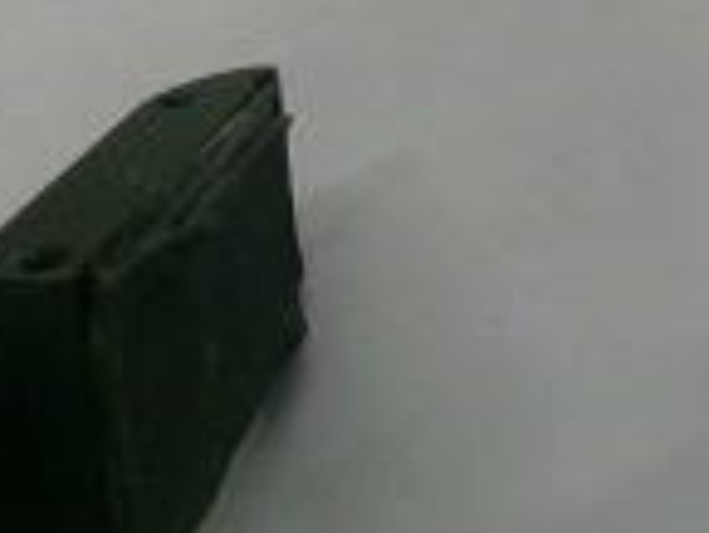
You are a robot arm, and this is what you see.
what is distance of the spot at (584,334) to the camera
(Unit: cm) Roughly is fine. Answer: I'd estimate 10 cm.
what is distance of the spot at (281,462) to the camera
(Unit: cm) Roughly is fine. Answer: I'd estimate 11 cm.
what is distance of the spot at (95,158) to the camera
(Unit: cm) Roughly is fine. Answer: I'd estimate 8 cm.
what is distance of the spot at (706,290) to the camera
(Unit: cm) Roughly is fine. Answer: I'd estimate 10 cm.
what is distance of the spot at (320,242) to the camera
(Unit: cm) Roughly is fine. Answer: I'd estimate 11 cm.
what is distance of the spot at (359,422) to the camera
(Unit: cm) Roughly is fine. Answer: I'd estimate 11 cm.
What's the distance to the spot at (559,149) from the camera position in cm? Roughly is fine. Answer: Depth: 11 cm.
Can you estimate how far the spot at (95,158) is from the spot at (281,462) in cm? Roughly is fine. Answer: It's about 4 cm.
